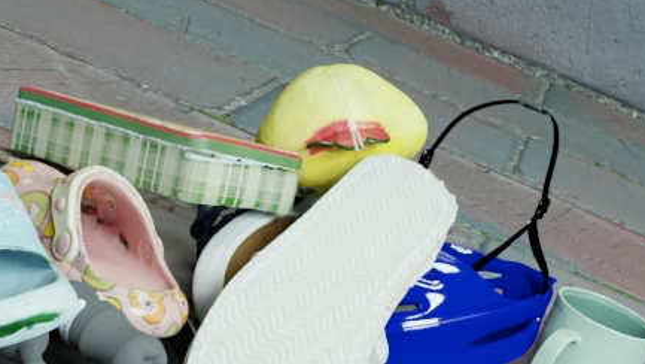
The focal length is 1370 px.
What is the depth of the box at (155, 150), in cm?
98.5
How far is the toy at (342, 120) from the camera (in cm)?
105.7
